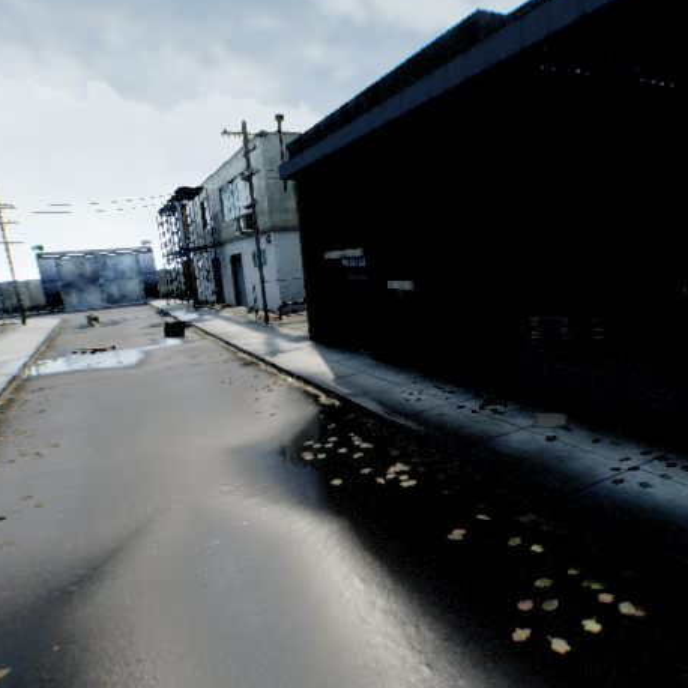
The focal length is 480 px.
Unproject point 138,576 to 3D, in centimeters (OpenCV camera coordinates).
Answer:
(-227, 257, 526)

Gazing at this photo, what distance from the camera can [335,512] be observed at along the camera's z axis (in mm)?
6224

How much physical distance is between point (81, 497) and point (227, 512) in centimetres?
256

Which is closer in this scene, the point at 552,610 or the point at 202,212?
the point at 552,610

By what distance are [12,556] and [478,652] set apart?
556cm

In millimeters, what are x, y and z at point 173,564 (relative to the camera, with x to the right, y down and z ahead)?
(-1946, 2518, 5424)

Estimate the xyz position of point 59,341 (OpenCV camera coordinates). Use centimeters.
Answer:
(-1568, -9, 2678)

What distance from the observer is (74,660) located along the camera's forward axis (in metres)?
4.15

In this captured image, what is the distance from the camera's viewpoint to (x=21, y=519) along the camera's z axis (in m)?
6.81

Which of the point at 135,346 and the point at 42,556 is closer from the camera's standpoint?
the point at 42,556

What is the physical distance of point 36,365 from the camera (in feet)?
64.2

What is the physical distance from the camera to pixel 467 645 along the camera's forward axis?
12.9ft

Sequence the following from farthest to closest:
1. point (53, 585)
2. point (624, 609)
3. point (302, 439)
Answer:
point (302, 439) → point (53, 585) → point (624, 609)

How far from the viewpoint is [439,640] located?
3995 mm

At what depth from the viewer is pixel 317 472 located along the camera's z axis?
24.6 feet

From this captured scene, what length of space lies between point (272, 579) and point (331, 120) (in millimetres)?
12991

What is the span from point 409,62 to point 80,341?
22617 millimetres

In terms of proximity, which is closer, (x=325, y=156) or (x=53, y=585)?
(x=53, y=585)

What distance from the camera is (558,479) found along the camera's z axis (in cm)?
617

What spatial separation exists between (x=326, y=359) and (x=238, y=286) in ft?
79.8

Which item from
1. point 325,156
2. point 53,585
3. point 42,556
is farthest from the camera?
point 325,156

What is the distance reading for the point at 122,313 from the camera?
43632 millimetres

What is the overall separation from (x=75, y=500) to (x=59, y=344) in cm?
2139
